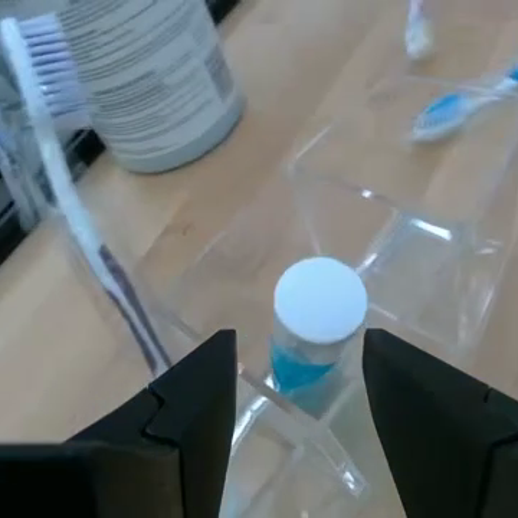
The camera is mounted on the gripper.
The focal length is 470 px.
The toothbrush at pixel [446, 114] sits 21.6 cm from the gripper's fingertips.
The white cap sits 1.8 cm from the gripper's fingertips.
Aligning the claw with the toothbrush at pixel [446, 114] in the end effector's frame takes 10.1 cm to the right and 4.5 cm up.
